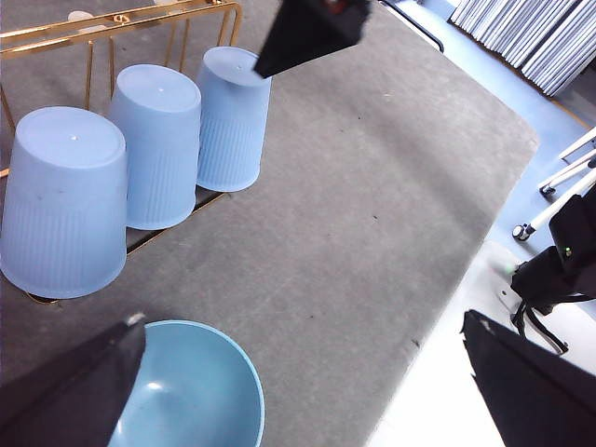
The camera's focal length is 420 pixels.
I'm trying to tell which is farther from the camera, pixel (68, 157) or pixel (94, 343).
pixel (68, 157)
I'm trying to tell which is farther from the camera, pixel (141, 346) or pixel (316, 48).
pixel (316, 48)
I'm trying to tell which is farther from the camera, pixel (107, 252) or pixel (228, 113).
pixel (228, 113)
